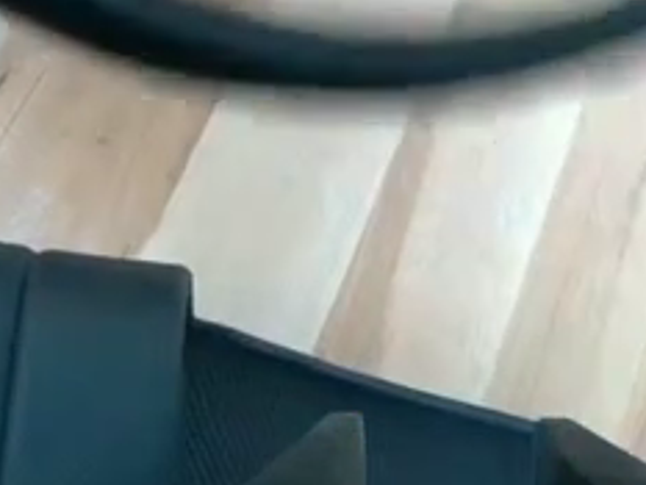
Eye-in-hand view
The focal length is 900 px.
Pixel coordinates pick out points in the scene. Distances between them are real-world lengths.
Q: I want to know how far the spot at (54, 378) is from the spot at (456, 256). Round it. Write numbers in words.
A: thirteen centimetres
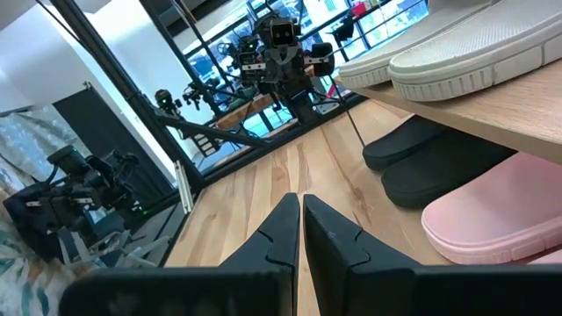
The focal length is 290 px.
Q: I want to know how far the spot at (147, 210) is from the spot at (460, 78). Round it. Write numbers in words.
A: ninety-three centimetres
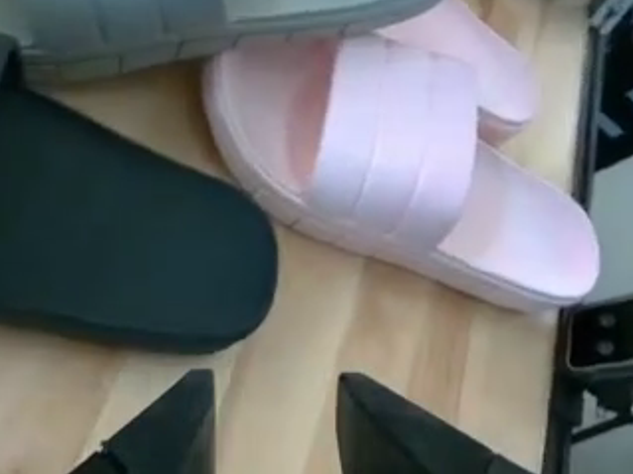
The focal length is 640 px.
Q: I want to know how far the spot at (201, 127) is from the spot at (70, 76). Round it. Write numbers in words.
A: seven centimetres
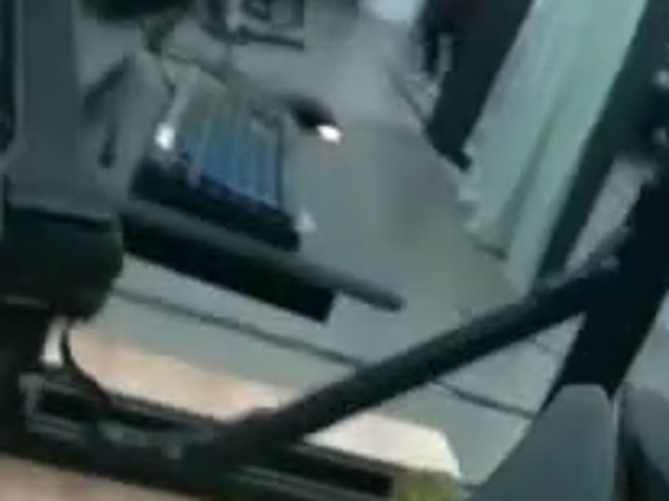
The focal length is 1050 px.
Q: I want to know how far the spot at (21, 421) is from the spot at (596, 428). Round it. Write numbers in words.
A: sixty-two centimetres
